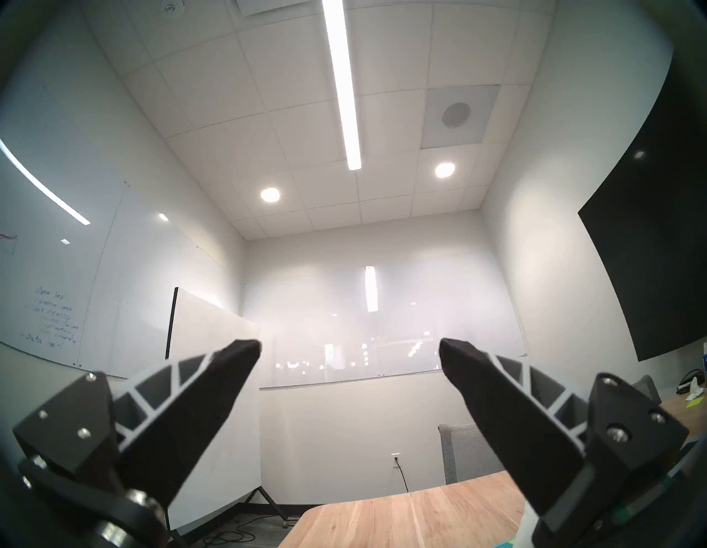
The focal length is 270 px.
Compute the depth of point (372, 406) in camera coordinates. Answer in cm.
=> Approx. 252.3 cm.
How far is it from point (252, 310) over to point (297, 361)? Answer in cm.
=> Approx. 81.7 cm.
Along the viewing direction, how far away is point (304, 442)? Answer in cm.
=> Approx. 244.3 cm.
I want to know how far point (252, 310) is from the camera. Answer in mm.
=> Approx. 3076 mm.
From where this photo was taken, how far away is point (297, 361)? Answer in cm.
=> Approx. 278.8 cm.
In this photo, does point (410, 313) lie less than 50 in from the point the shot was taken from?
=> No.
